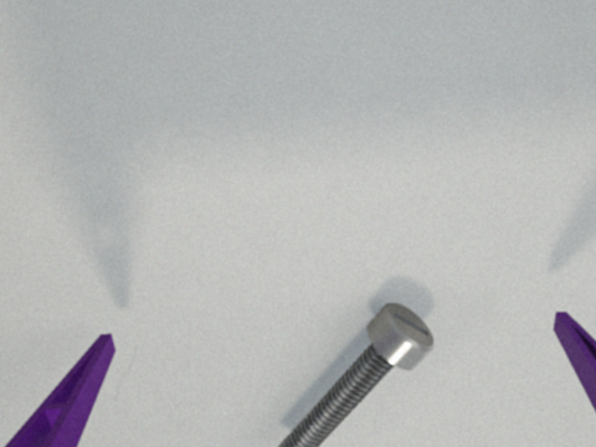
Input: How far back from the lens is pixel column 342, row 234 (inches)?
Output: ~5.5 inches
Input: Distance of the bolt seen at column 389, row 348 relative to pixel column 196, row 327 (inches)?
Output: ~1.9 inches
Input: What distance separates pixel column 592, row 32 from pixel column 342, row 234 (inches)?
Output: ~2.7 inches
Input: How far is the bolt seen at column 389, row 348 from me, looking through this camera (inches)?
Output: ~5.5 inches
Input: Tell me how far into the scene pixel column 592, row 32 sits, measured from the camera. Give it in inches.
Output: ~4.7 inches
Input: Estimate how far from the lens pixel column 507, row 92 is. Give it in inches.
Output: ~4.9 inches
